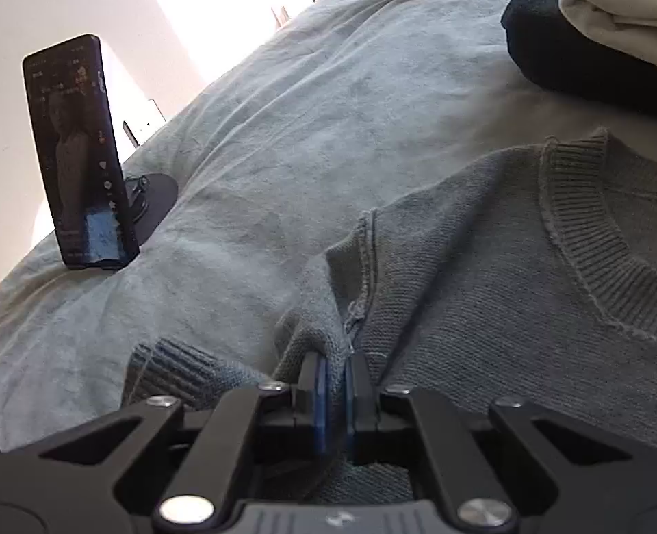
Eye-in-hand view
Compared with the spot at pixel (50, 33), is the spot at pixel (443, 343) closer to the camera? Yep
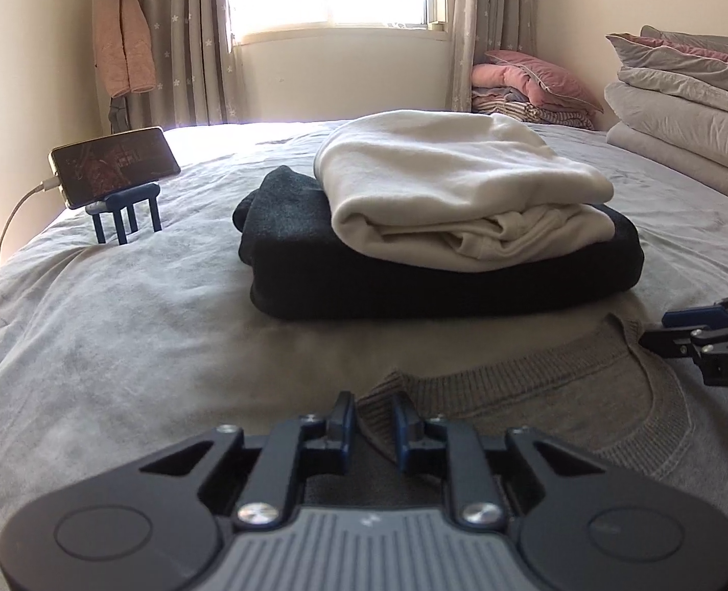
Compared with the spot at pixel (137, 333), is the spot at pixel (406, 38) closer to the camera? Nope
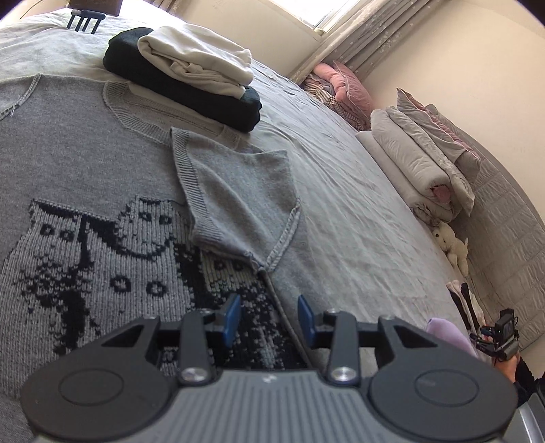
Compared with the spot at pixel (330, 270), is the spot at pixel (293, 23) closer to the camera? Nope
